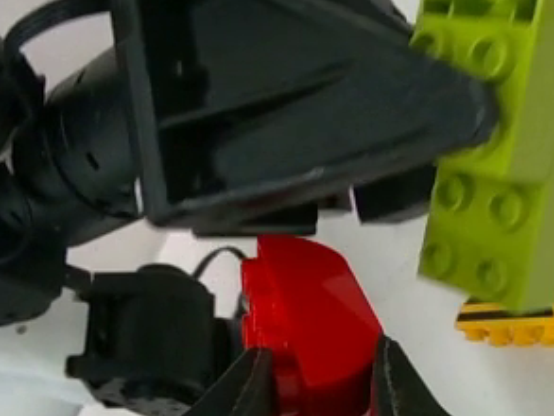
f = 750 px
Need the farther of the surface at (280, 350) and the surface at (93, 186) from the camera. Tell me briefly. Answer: The surface at (93, 186), by depth.
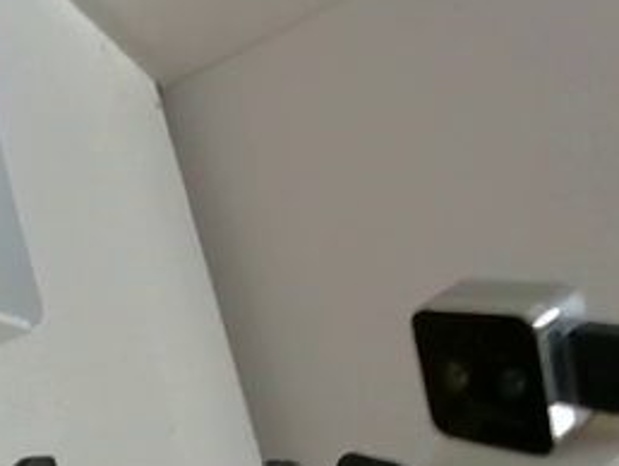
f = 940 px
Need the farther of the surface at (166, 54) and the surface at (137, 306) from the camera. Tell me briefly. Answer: The surface at (166, 54), by depth.
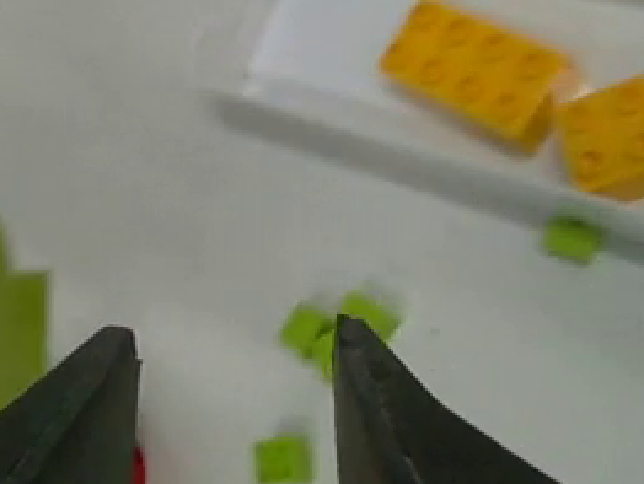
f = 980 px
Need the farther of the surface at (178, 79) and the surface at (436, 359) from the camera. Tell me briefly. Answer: The surface at (178, 79), by depth.
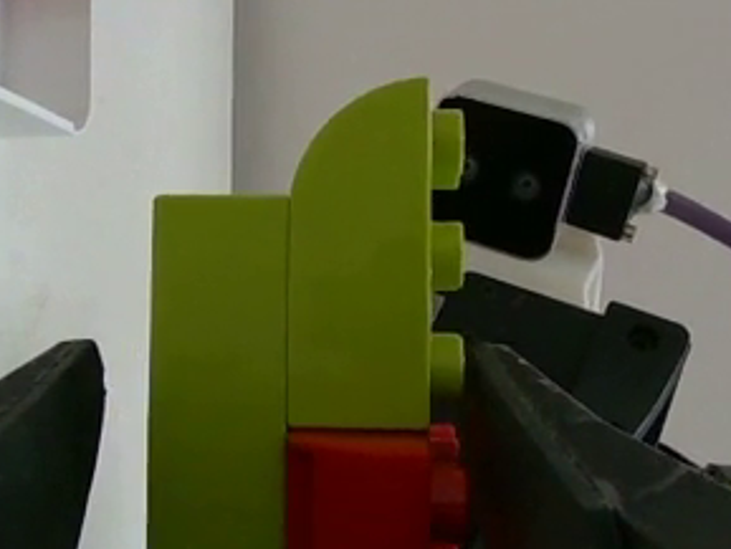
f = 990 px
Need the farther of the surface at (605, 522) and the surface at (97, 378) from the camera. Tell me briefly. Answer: The surface at (97, 378), by depth.
